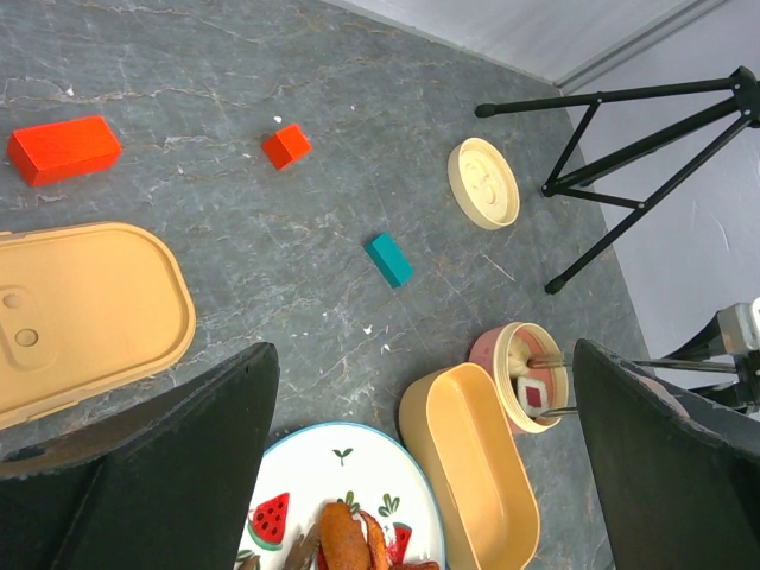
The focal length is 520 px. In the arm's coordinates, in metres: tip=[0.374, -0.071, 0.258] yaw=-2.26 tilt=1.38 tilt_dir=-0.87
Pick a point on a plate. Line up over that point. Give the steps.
Plate: at (339, 462)
Where the gripper would land: (160, 442)
Offset right in the picture: about 0.130 m
Offset up in the picture: about -0.005 m
Picture right, in the arm's axes = (cos(yaw), sin(yaw)) = (cos(-2.26), sin(-2.26)) = (-0.636, -0.772)
Picture up, in the arm's axes = (-sin(yaw), cos(yaw)) = (0.772, -0.636)
Move = offset right * picture right + offset up * picture up = 0.130 * (-0.636, -0.772) + (-0.005) * (0.772, -0.636) = (-0.087, -0.097) m
Goal = tip + move = (0.374, -0.071) + (-0.087, -0.097) = (0.287, -0.168) m
Distance to move = sqrt((-0.087)^2 + (-0.097)^2) = 0.130 m
Already lined up (within 0.02 m)? 0.130 >= 0.02, so no
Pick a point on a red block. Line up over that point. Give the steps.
Red block: at (59, 151)
Where the gripper would land: (160, 442)
Offset right in the picture: about -0.096 m
Offset up in the picture: about 0.154 m
Picture right, in the arm's axes = (cos(yaw), sin(yaw)) = (cos(-2.26), sin(-2.26)) = (-0.636, -0.772)
Picture up, in the arm's axes = (-sin(yaw), cos(yaw)) = (0.772, -0.636)
Move = offset right * picture right + offset up * picture up = -0.096 * (-0.636, -0.772) + 0.154 * (0.772, -0.636) = (0.180, -0.024) m
Goal = tip + move = (0.374, -0.071) + (0.180, -0.024) = (0.554, -0.095) m
Distance to move = sqrt(0.180^2 + (-0.024)^2) = 0.182 m
Already lined up (within 0.02 m)? 0.182 >= 0.02, so no
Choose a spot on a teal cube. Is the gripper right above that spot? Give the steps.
Teal cube: at (381, 248)
Where the gripper would land: (160, 442)
Offset right in the picture: about 0.157 m
Offset up in the picture: about 0.187 m
Picture right, in the arm's axes = (cos(yaw), sin(yaw)) = (cos(-2.26), sin(-2.26)) = (-0.636, -0.772)
Picture up, in the arm's axes = (-sin(yaw), cos(yaw)) = (0.772, -0.636)
Move = offset right * picture right + offset up * picture up = 0.157 * (-0.636, -0.772) + 0.187 * (0.772, -0.636) = (0.045, -0.240) m
Goal = tip + move = (0.374, -0.071) + (0.045, -0.240) = (0.419, -0.311) m
Distance to move = sqrt(0.045^2 + (-0.240)^2) = 0.244 m
Lined up (within 0.02 m)? 0.244 >= 0.02, so no
